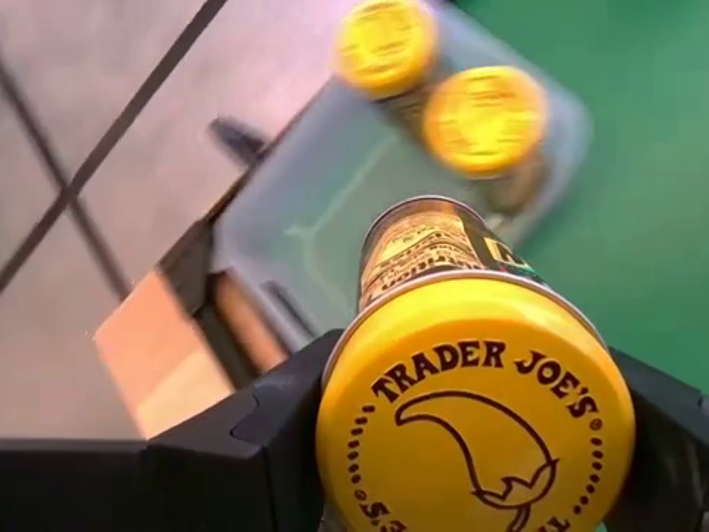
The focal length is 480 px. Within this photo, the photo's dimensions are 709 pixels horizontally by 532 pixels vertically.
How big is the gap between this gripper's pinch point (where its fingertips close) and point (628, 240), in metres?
0.226

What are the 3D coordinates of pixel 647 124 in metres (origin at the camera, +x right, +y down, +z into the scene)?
(0.179, -0.086, 0.276)

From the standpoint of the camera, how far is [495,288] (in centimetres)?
7.0

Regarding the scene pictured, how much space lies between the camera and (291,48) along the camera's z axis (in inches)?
56.09

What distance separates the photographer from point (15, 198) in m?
1.942

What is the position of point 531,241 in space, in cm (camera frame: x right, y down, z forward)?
(11.5, -1.6, 30.2)

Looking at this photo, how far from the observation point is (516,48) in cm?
31.6

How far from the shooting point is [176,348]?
42.6cm

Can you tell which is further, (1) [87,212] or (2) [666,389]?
(1) [87,212]

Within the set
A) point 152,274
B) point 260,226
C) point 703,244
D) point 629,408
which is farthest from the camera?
point 152,274

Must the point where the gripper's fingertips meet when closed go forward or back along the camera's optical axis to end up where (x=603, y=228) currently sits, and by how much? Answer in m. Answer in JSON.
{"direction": "forward", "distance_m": 0.176}

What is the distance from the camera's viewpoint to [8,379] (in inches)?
73.88

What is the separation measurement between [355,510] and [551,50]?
32.1 cm

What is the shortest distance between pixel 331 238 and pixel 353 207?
0.029 m

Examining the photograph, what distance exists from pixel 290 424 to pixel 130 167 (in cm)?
181.1

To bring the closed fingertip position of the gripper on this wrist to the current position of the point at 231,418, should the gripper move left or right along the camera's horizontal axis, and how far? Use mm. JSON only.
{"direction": "left", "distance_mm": 37}

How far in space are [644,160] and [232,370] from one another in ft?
1.067

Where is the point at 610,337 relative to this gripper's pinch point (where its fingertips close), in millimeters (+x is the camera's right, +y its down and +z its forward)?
(136, 23, 169)

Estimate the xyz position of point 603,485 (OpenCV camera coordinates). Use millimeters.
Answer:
(37, 33, 68)

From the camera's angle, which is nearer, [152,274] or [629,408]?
[629,408]

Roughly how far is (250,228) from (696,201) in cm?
27.9

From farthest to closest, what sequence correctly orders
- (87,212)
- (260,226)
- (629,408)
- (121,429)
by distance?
(87,212), (121,429), (260,226), (629,408)

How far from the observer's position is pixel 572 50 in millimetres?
299

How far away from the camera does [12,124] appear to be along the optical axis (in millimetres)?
1990

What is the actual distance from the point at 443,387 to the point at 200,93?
66.02 inches

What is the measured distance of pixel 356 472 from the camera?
0.240 feet

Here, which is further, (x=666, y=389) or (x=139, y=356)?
(x=139, y=356)
